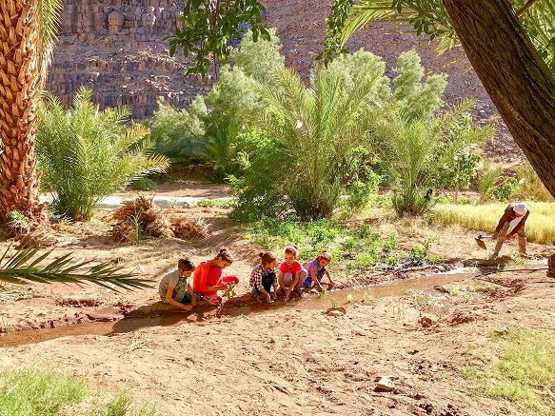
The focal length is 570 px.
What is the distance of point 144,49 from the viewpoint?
41.9 meters

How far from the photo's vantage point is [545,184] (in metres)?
2.42

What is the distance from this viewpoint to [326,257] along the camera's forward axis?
621 centimetres

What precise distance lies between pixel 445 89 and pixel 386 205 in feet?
86.2

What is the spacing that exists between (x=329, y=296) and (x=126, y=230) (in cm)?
374

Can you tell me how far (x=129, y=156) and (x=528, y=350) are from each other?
7.64 metres

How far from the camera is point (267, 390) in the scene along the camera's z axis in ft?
11.3

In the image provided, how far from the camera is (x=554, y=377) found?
350 centimetres

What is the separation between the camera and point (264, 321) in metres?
5.16

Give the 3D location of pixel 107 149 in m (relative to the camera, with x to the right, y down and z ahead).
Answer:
(-2.87, -0.98, 9.59)

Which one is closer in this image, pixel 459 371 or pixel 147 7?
pixel 459 371

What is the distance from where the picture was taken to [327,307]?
583 centimetres

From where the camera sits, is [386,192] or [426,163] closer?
[426,163]

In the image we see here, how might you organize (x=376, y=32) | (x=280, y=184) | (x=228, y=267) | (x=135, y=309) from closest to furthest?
(x=135, y=309)
(x=228, y=267)
(x=280, y=184)
(x=376, y=32)

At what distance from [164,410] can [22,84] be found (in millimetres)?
6253

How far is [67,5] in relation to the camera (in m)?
44.9

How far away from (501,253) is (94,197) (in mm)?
6552

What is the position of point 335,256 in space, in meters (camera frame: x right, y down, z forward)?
(0.77, 0.65, 7.60)

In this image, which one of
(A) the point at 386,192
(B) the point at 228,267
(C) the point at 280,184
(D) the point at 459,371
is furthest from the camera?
(A) the point at 386,192

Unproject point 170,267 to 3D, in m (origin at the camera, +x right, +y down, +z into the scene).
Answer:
(-1.31, 0.73, 6.98)

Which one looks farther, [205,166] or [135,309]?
[205,166]

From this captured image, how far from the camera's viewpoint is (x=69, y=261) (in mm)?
2241

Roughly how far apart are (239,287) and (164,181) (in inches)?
607
